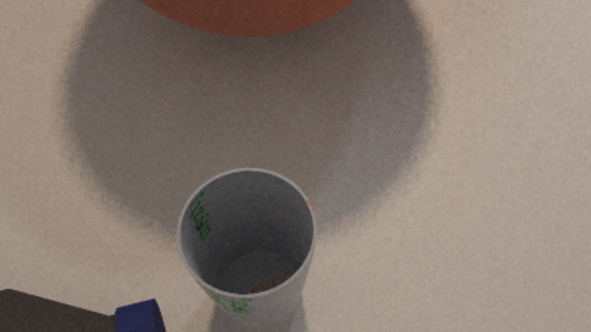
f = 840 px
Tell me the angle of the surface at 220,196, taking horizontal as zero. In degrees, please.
85

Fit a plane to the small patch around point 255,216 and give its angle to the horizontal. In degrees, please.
83

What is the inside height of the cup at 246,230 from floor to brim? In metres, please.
0.06

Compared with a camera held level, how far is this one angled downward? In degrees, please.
63

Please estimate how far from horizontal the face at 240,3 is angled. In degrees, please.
86

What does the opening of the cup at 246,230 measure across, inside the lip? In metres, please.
0.04

